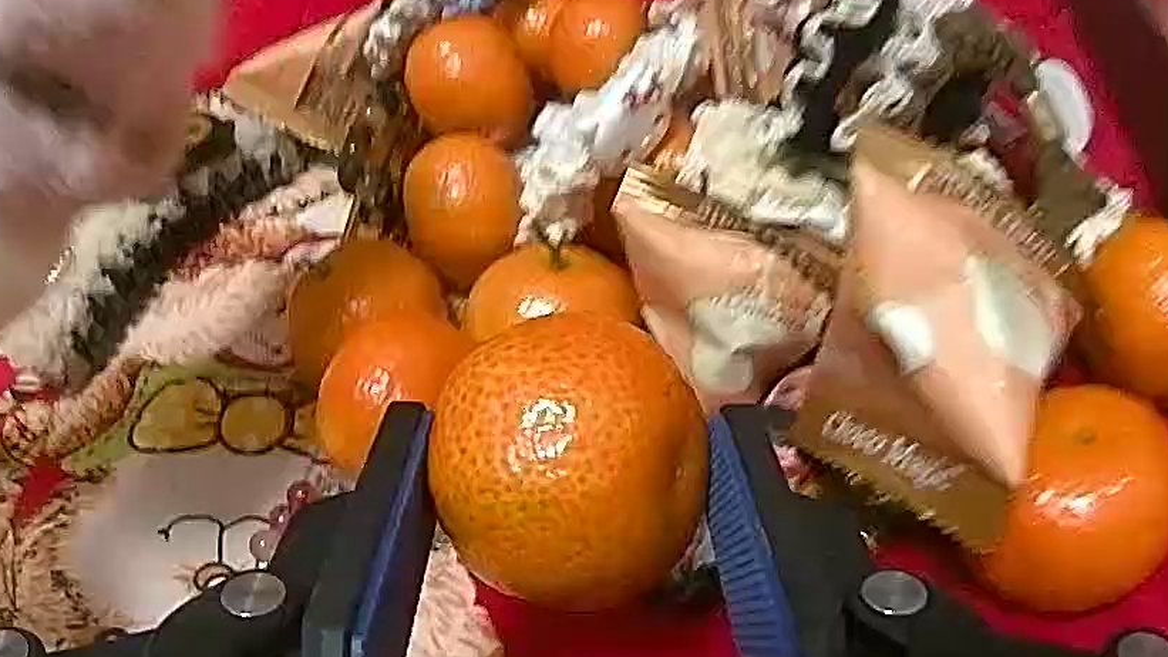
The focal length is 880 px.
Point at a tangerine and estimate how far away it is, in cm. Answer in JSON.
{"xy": [569, 461], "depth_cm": 10.2}
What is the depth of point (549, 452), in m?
0.103
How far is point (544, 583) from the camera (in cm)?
10.3
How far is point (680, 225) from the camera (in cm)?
16.6
